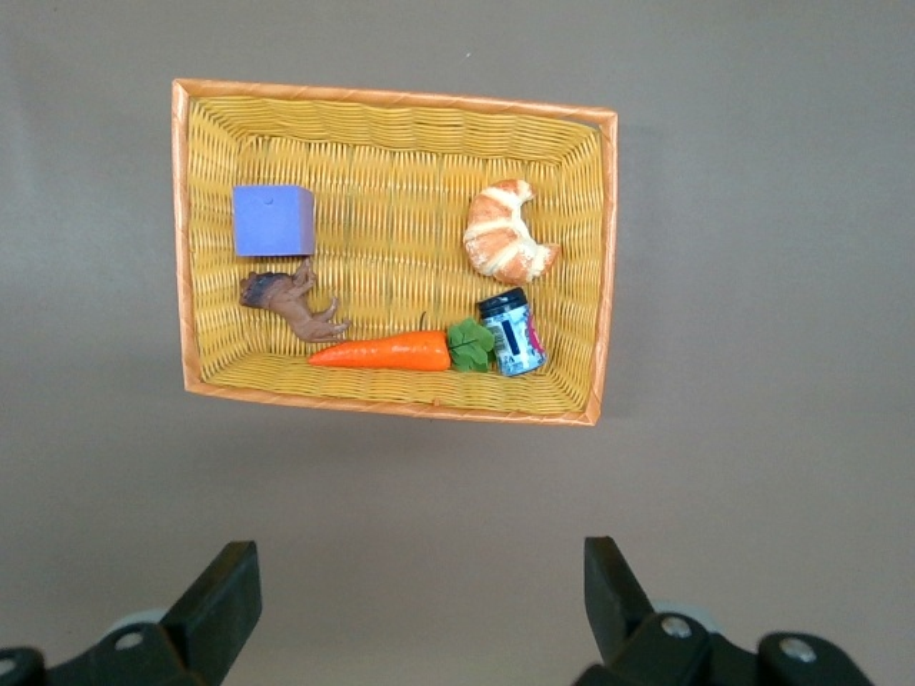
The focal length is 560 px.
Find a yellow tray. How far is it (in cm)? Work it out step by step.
Location: (608, 257)
Opposite edges: (176, 240), (613, 267)
Apparent size = sqrt((613 - 176)^2 + (267 - 240)^2) = 438 px
Physical size: about 39.5 cm
Distance from the camera = focal length * physical size / apparent size = 560 * 39.5 / 438 = 50.5 cm
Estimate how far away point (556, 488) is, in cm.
59.3
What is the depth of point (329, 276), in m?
0.565
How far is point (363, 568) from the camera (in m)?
0.608
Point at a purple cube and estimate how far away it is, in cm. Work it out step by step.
Location: (273, 220)
Opposite edges: (233, 220), (313, 220)
Apparent size = 313 - 233 = 80 px
Physical size: about 7.1 cm
Distance from the camera = focal length * physical size / apparent size = 560 * 7.1 / 80 = 49.7 cm
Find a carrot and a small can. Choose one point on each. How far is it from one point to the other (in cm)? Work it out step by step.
Carrot: pixel (383, 350), depth: about 55.0 cm
Small can: pixel (513, 333), depth: about 52.6 cm
Difference across the image: about 12.8 cm
Depth difference = 55.0 - 52.6 = 2.4 cm
Distance = sqrt(difference across the image^2 + depth difference^2) = sqrt(12.8^2 + 2.4^2) = 13.0 cm
